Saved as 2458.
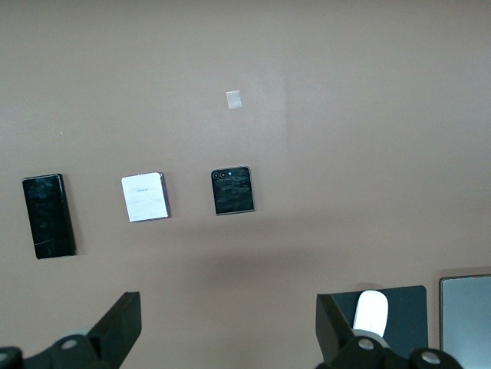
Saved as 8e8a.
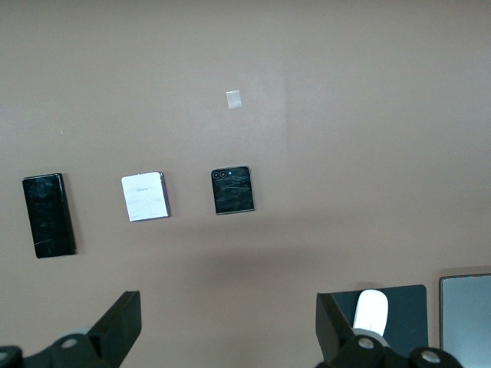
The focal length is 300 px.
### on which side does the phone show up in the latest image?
Left

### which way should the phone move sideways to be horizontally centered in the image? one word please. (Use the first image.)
Right

